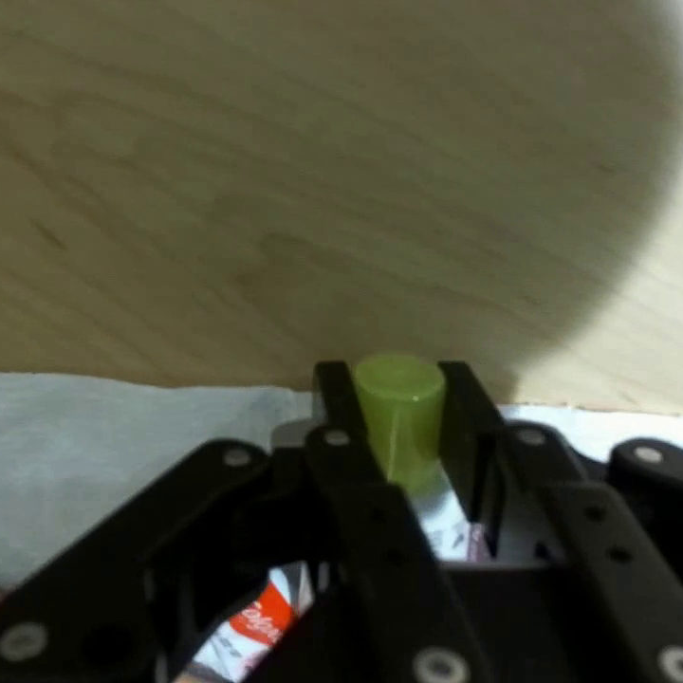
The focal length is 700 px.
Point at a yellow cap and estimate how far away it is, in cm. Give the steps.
Position in the image: (400, 380)
Edges: (392, 353), (424, 488)
Size in the image = sqrt((424 - 392)^2 + (488 - 353)^2) = 139 px
Real size: about 3.2 cm
Distance from the camera = focal length * real size / size in the image = 700 * 3.2 / 139 = 16.1 cm
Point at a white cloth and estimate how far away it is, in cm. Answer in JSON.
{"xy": [54, 442], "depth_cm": 19.7}
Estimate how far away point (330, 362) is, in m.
0.166
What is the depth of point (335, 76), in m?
0.147
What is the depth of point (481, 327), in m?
0.173
